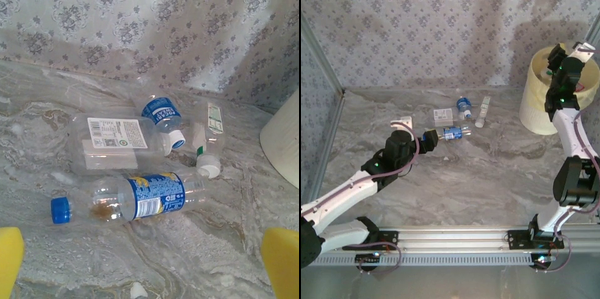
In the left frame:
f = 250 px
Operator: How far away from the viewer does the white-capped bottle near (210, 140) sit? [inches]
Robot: 17.6 inches
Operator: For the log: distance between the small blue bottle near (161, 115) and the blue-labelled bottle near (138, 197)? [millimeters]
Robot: 176 millimeters
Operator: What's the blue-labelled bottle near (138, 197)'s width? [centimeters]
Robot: 5.2 centimeters
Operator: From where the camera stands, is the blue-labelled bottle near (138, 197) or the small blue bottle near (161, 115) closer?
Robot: The blue-labelled bottle
